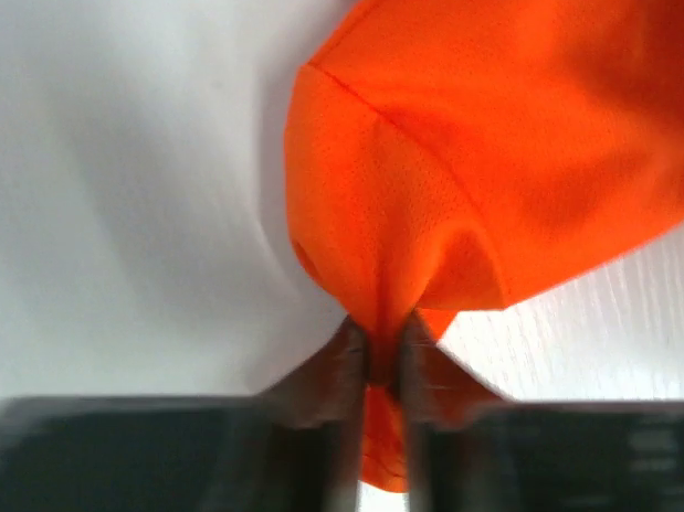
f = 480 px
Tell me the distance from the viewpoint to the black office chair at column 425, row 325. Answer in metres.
I don't see any black office chair in this image.

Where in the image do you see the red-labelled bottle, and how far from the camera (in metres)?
I can't find the red-labelled bottle in this picture.

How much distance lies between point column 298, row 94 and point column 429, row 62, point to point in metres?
around 0.037 m

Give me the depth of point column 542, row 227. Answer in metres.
around 0.140 m

